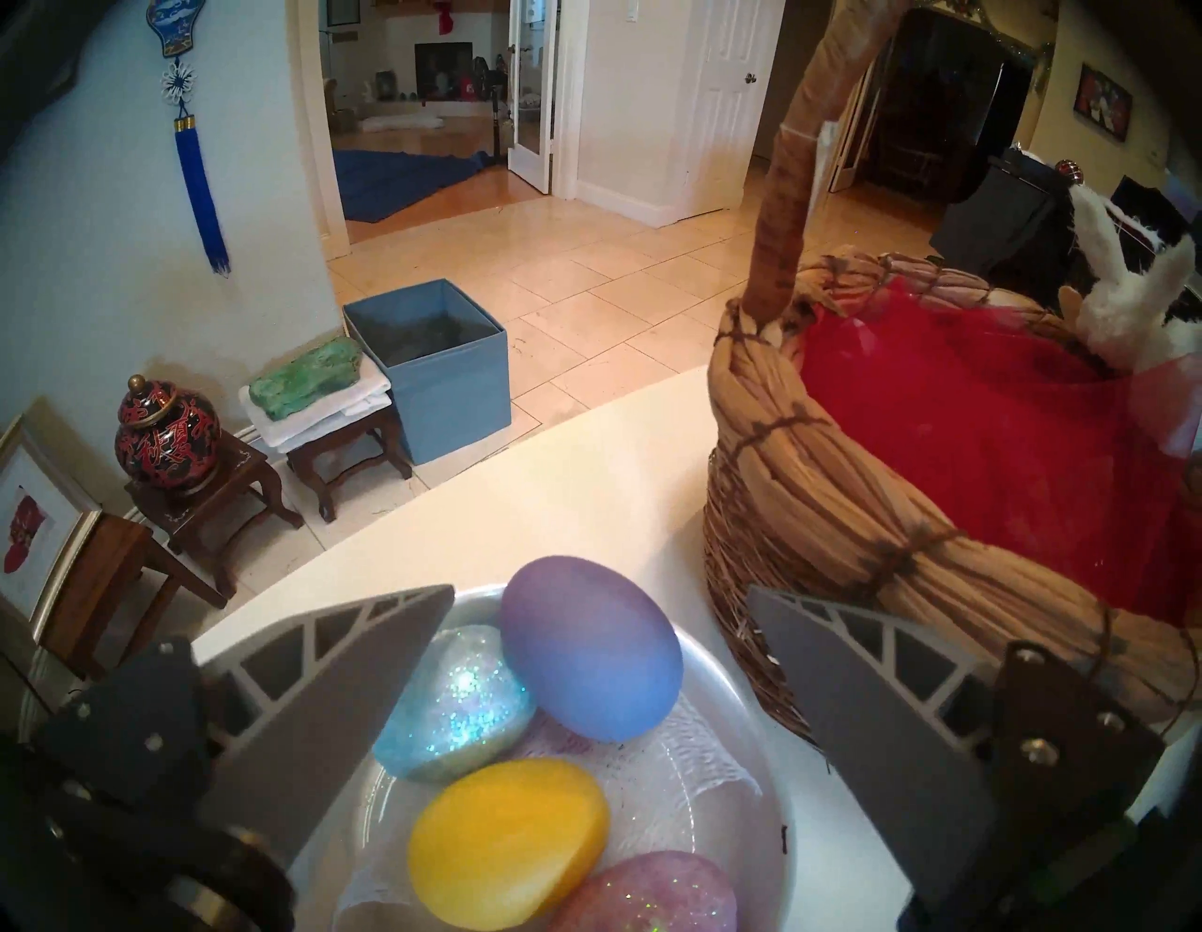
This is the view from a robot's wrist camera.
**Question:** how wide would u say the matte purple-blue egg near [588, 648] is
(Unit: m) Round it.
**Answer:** 0.05m

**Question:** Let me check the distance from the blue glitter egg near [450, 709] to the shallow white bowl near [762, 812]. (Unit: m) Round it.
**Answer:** 0.09m

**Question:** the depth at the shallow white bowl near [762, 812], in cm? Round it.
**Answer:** 11cm

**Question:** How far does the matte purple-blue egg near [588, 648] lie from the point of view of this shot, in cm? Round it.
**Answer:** 10cm

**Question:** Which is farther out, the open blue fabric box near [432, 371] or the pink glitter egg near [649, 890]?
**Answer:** the open blue fabric box

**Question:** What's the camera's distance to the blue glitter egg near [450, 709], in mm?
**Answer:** 114mm

